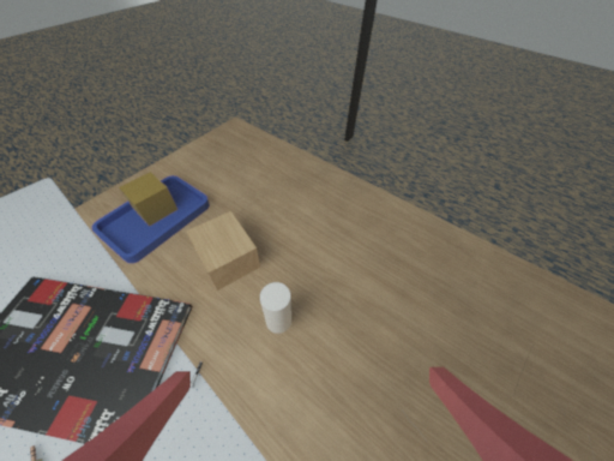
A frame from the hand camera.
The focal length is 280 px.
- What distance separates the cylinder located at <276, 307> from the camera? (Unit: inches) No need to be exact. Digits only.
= 10
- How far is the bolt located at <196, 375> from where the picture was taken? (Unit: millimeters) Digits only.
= 277
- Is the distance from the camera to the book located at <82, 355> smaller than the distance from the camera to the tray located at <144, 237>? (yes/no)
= yes
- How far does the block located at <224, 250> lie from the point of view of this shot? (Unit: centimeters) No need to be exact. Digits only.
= 32
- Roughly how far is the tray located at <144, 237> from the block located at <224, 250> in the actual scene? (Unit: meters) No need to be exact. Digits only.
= 0.14
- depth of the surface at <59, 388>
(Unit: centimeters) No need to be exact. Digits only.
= 26
